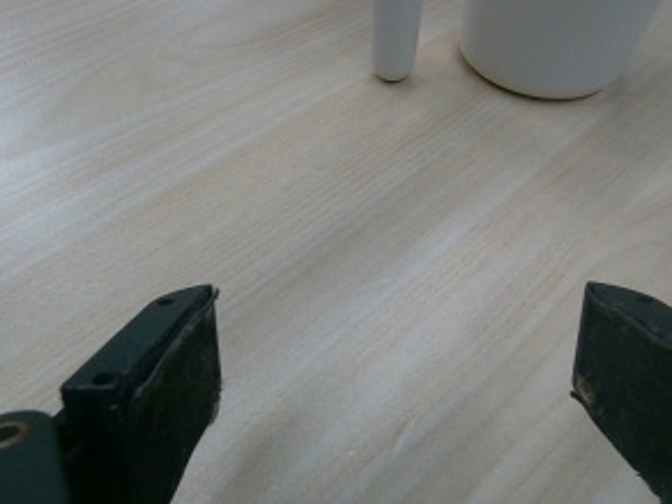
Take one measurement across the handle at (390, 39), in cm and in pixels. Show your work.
Real size ~ 1.6 cm
Edges: (374, 39), (415, 41)
Size in the image = sqrt((415 - 374)**2 + (41 - 39)**2) = 41 px
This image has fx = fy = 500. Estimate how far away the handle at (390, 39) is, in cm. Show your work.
Depth = focal length * real size / size in the image = 500 * 1.6 / 41 = 19.5 cm
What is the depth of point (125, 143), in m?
0.18
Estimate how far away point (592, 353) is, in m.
0.09
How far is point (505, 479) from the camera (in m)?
0.12
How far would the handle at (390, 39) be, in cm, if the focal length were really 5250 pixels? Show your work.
Depth = focal length * real size / size in the image = 5250 * 1.6 / 41 = 204.9 cm
